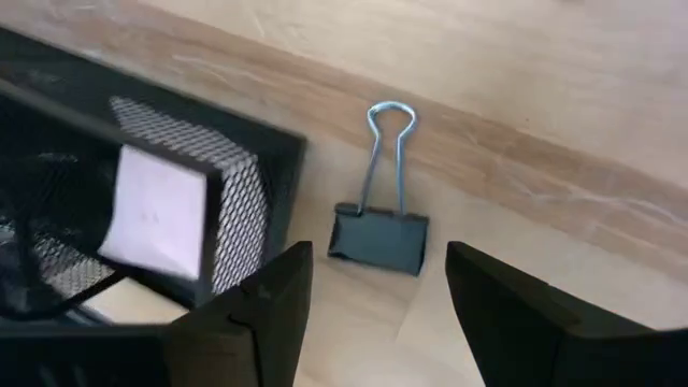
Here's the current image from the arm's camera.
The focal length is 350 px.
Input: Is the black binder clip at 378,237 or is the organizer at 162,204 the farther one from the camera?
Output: the organizer
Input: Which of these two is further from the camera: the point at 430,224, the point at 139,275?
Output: the point at 139,275
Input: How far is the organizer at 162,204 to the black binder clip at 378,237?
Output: 0.088 metres
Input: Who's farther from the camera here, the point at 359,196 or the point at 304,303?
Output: the point at 359,196
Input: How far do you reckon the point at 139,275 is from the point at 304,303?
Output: 0.115 metres
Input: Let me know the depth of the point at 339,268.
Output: 0.136 metres
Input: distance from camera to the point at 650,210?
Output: 0.096 metres
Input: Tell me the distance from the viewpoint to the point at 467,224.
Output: 0.116 metres
